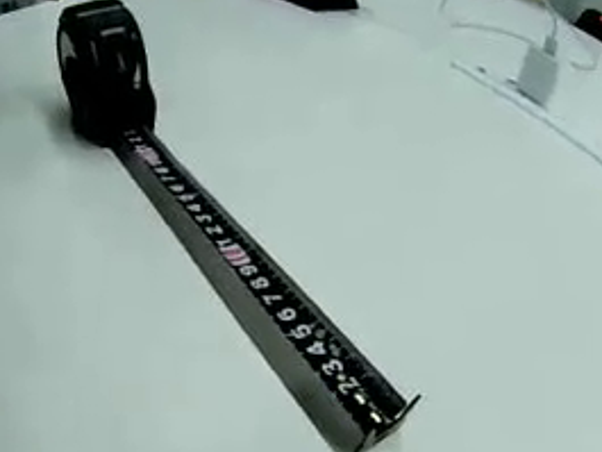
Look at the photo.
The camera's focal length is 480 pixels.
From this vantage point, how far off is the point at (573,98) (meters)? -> 0.48 m
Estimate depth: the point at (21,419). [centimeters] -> 15 cm
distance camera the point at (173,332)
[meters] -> 0.19 m
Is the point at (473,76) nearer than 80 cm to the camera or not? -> yes
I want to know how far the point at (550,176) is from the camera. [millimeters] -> 334 mm
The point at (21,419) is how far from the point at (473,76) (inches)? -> 19 in
